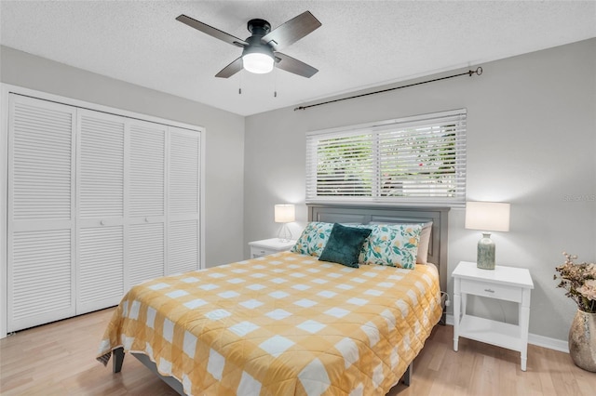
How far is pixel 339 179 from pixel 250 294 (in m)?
2.23

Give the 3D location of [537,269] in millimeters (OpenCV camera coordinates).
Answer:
(2065, 613, 2555)

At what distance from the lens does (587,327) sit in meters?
2.17

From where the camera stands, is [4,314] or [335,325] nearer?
[335,325]

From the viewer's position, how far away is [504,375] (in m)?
2.13

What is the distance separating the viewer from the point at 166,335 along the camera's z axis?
5.49 ft

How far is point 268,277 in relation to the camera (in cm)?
234

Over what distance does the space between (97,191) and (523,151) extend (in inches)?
166

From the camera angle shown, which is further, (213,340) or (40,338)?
(40,338)

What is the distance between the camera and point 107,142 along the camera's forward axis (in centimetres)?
329

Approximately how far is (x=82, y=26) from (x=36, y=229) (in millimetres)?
1899

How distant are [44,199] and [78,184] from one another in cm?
31

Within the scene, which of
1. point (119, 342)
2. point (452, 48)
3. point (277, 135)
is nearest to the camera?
point (119, 342)

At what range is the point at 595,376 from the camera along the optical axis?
2.10 meters

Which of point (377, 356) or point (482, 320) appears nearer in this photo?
point (377, 356)

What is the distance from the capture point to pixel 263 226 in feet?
15.1

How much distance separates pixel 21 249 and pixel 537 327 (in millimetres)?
4672

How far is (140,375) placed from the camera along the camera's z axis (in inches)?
83.5

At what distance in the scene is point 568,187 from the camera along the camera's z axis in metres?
2.43

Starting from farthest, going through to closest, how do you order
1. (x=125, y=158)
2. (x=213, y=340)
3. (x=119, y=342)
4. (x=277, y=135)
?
(x=277, y=135) → (x=125, y=158) → (x=119, y=342) → (x=213, y=340)

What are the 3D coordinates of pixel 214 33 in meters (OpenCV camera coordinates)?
(-0.52, -1.02, 1.84)

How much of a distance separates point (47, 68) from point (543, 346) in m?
5.17

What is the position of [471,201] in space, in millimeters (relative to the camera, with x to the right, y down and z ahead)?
(1660, 31, 2836)
